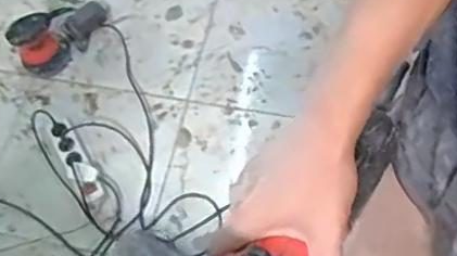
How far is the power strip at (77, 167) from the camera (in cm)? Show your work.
Endpoints: (51, 123), (99, 200)
True size ≈ 21.3 cm
Size in the image = sqrt((99 - 51)^2 + (200 - 123)^2) = 91 px
Focal length ≈ 620 px
Distance = focal length * true size / size in the image = 620 * 21.3 / 91 = 145.1 cm
